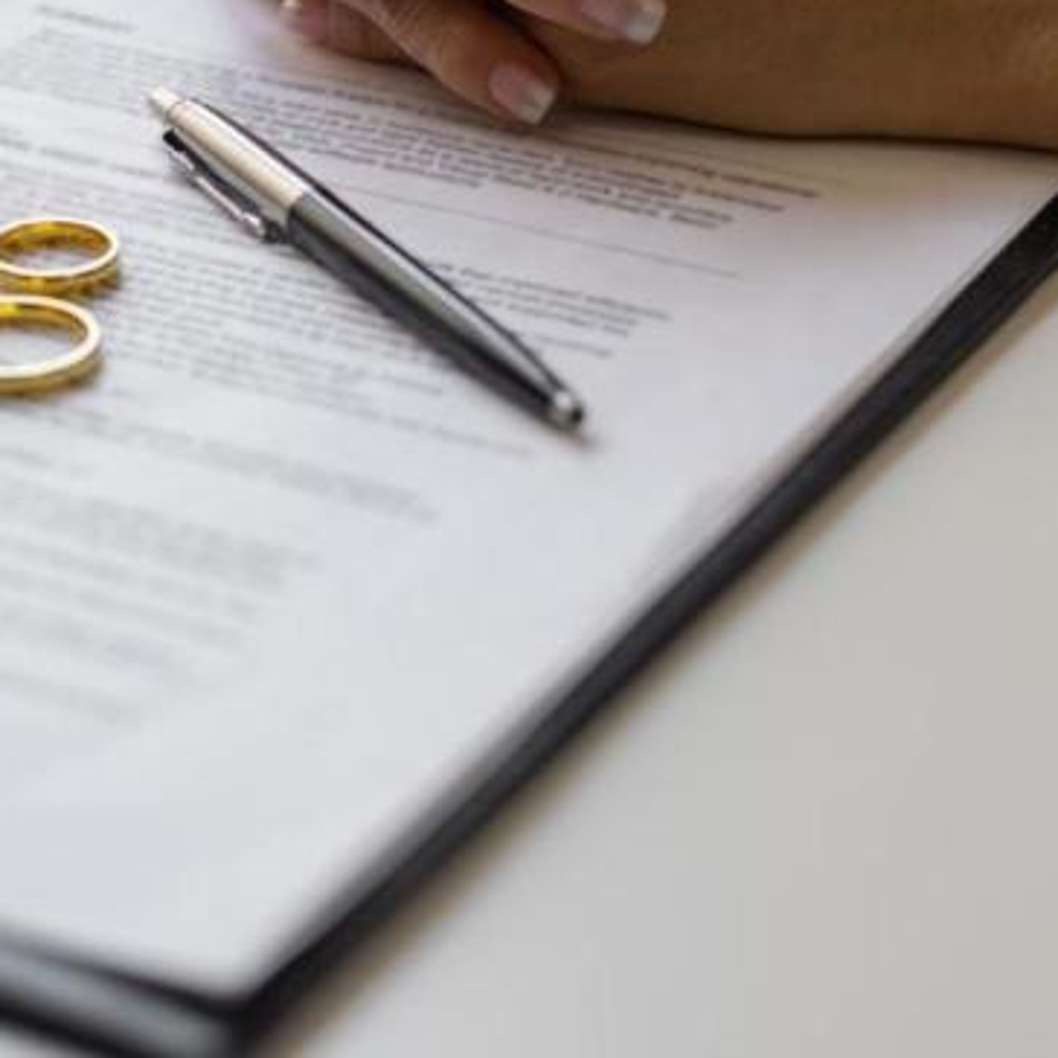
Prompt: I'm about to grab the silver pen. How wide is it? Answer in a sentence.
Response: The width across the silver pen works out to 9 millimeters.

Prompt: Give me the depth of the silver pen. Answer in a sentence.
Response: Along the camera's viewing axis, the silver pen is 725 millimeters out.

Prompt: Calculate the distance from the silver pen @ x=353, y=251 to the white document @ x=167, y=504. Answer in a sentence.
Response: The Euclidean distance from the silver pen @ x=353, y=251 to the white document @ x=167, y=504 measures 71 millimeters.

